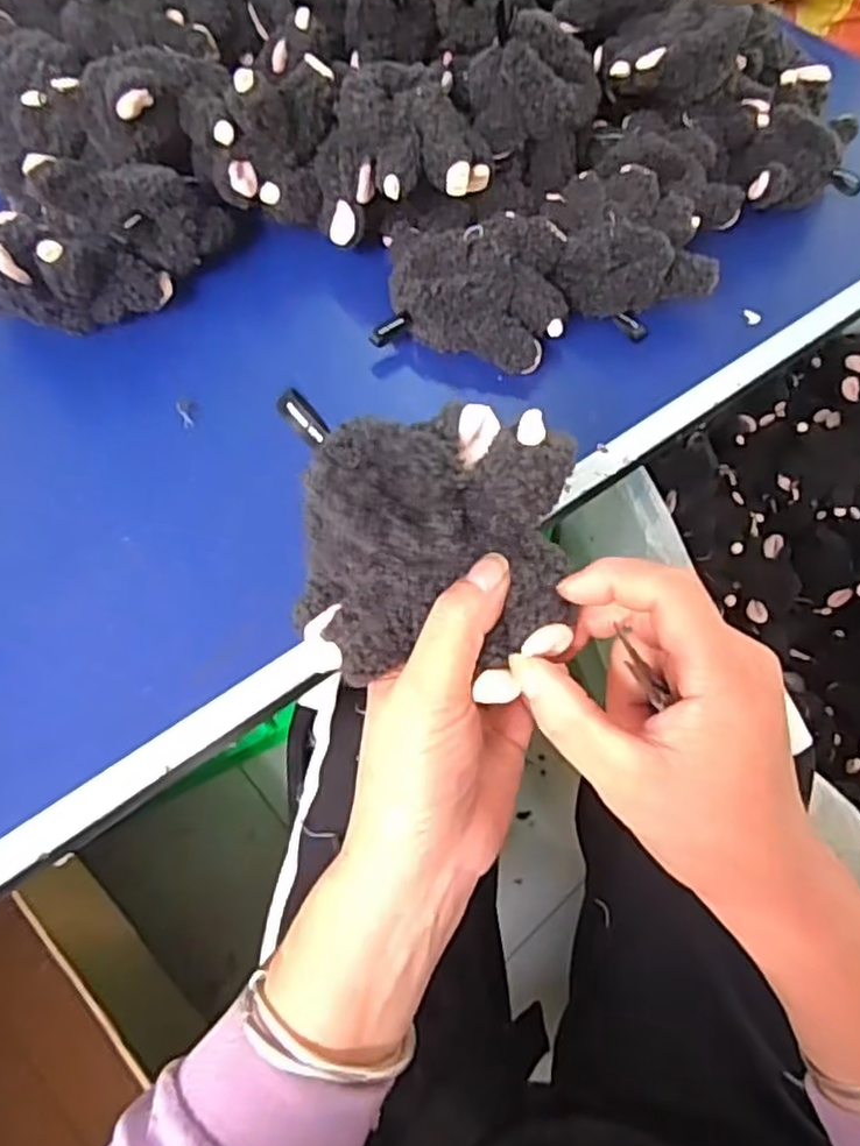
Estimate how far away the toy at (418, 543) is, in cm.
30.0
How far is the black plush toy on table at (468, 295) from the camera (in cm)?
53.6
